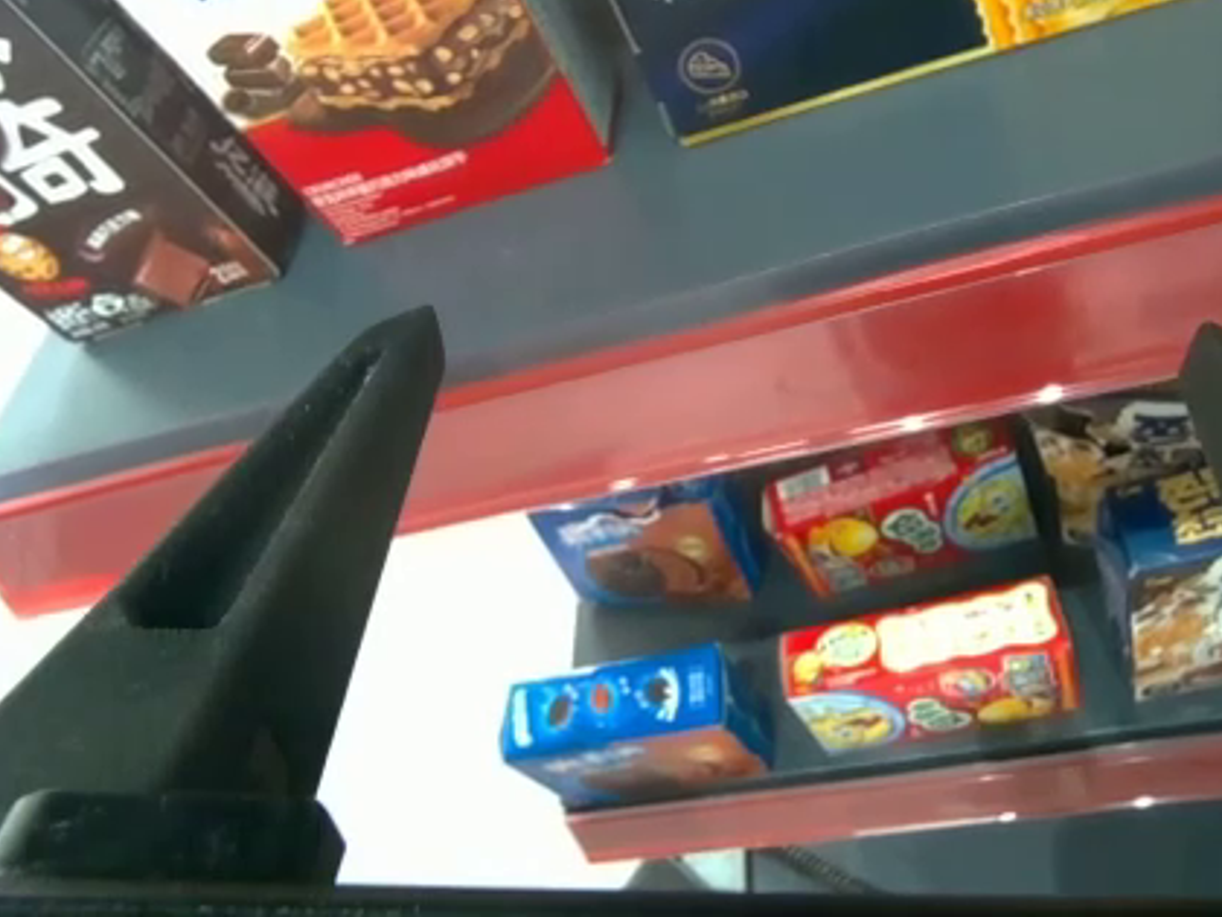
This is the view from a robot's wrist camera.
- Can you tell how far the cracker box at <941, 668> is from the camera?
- Close to 0.481 metres.
